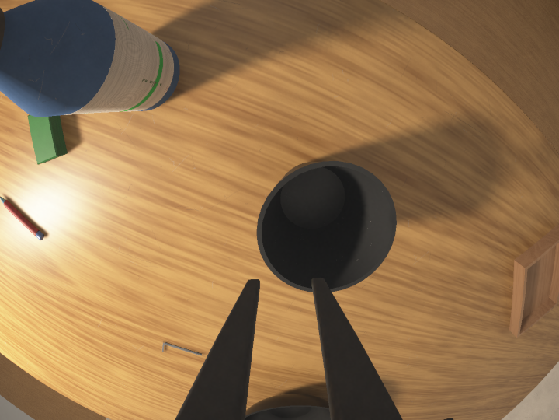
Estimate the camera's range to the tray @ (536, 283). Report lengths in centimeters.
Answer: 28.7 centimeters
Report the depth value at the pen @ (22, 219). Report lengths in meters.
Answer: 0.229 meters
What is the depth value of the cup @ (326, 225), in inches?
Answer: 9.5 inches
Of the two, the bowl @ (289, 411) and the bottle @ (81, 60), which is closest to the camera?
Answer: the bottle
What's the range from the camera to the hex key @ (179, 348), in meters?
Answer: 0.293 meters
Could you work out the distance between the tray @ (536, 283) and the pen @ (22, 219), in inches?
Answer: 27.8 inches
